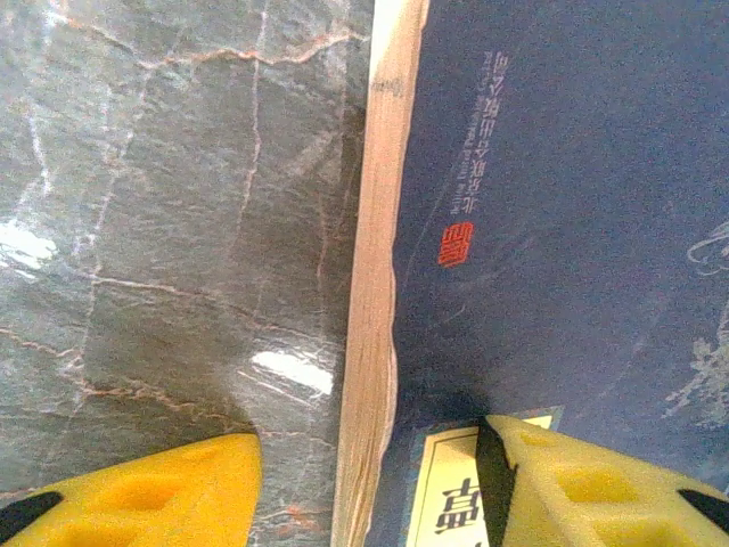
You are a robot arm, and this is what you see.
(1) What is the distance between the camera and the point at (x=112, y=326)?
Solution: 74 mm.
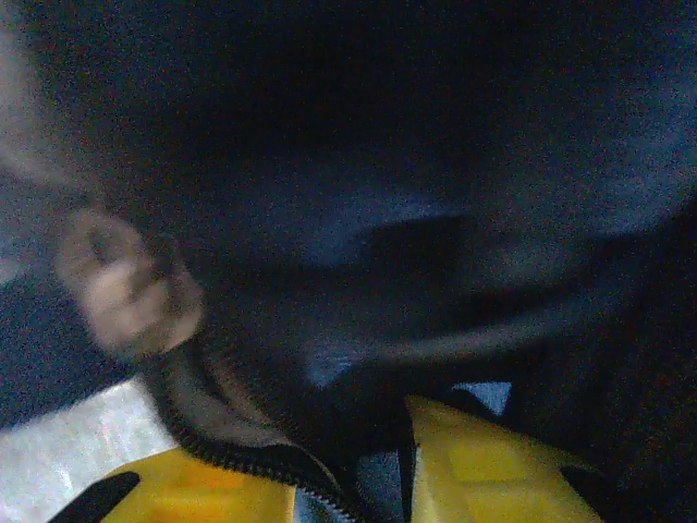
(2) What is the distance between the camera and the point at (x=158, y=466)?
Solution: 66 mm.
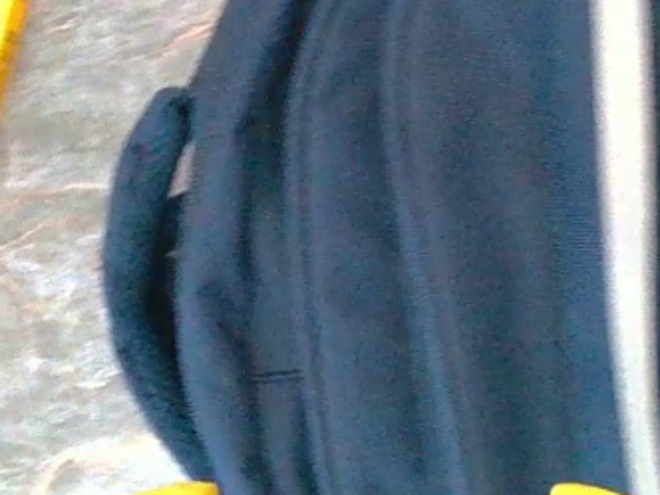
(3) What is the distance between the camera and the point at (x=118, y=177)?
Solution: 243 mm.
